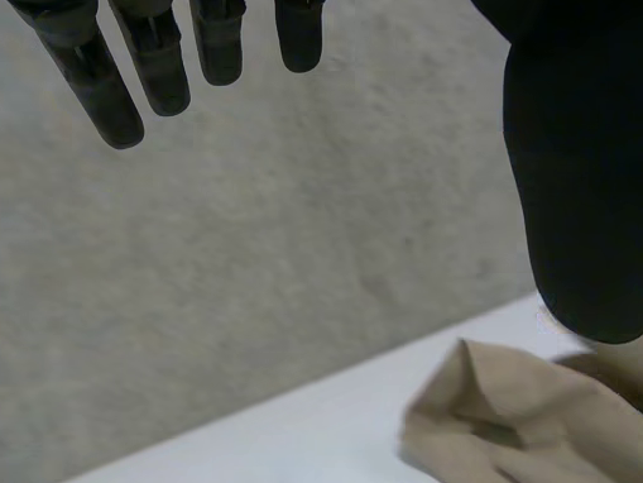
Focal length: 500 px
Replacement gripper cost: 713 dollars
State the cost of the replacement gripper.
The replacement gripper costs 713 dollars.
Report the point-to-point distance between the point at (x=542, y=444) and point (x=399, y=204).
39.8 cm
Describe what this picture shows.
A black robotic hand hovers over a white surface with a crumpled tan item on it, with a grey floor beyond.
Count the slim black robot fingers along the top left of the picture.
Four fingers
